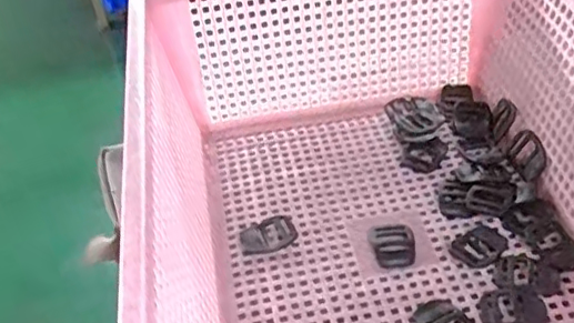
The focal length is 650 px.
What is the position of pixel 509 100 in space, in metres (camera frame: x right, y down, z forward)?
(0.181, -0.049, 0.531)

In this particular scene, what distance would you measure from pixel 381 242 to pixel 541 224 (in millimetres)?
113

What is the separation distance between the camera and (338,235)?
465mm

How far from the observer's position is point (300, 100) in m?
0.581

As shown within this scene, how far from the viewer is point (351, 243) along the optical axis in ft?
1.498

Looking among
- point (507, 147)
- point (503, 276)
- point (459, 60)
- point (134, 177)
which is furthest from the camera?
point (459, 60)

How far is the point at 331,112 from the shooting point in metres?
0.582

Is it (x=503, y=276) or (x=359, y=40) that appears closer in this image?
(x=503, y=276)

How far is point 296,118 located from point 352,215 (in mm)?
131

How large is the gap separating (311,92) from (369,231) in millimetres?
166

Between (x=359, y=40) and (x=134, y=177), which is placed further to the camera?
(x=359, y=40)

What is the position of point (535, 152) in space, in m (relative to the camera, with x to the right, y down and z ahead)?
(0.188, -0.006, 0.490)

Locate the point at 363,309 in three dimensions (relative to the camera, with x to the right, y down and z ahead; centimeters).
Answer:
(4.9, 9.5, 41.0)

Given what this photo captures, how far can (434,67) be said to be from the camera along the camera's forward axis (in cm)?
58.1

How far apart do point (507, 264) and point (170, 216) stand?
0.223m

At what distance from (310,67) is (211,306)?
0.253 meters

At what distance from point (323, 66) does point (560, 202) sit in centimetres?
22.7

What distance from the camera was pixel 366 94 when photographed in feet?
1.915

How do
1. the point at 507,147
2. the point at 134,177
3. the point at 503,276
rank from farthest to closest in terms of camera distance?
the point at 507,147
the point at 503,276
the point at 134,177

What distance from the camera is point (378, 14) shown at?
0.555 m

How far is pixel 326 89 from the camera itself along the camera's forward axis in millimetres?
580

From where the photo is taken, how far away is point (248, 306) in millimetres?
420

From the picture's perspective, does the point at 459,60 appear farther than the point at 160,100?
Yes
